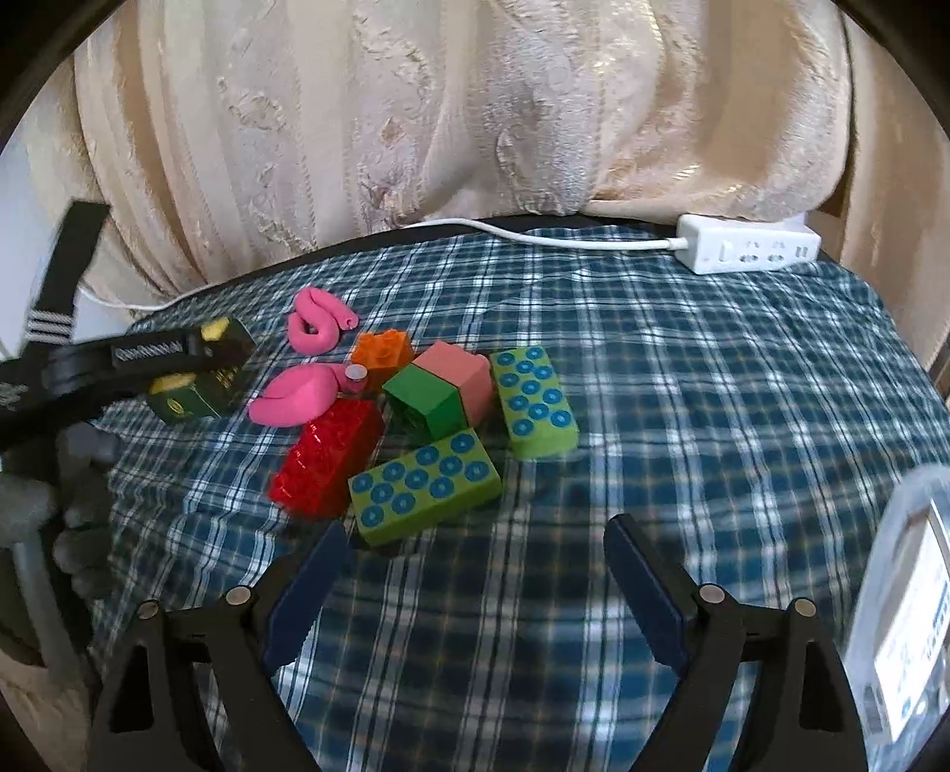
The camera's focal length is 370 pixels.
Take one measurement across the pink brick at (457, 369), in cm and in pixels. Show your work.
True span ≈ 4.1 cm
Endpoints: (434, 343), (491, 407)
Apparent span = √((491 − 434)² + (407 − 343)²) = 86 px
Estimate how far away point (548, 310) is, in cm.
23.0
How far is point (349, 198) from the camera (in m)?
0.336
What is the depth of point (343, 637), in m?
0.117
